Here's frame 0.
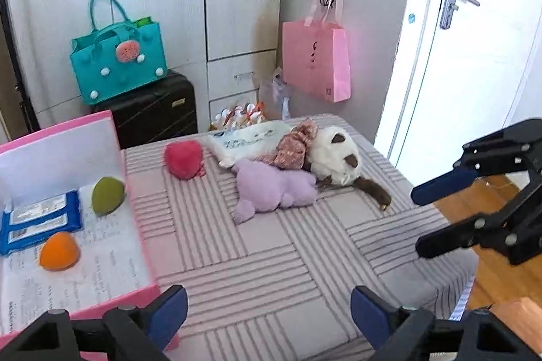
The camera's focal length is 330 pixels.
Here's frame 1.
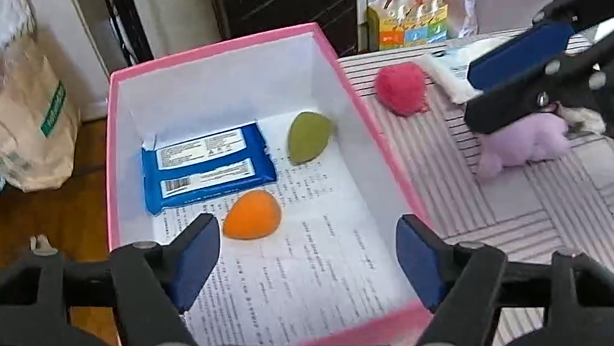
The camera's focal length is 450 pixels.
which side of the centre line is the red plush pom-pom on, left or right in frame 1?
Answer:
Right.
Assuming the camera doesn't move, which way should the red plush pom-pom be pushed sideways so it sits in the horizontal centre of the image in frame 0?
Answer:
Right.
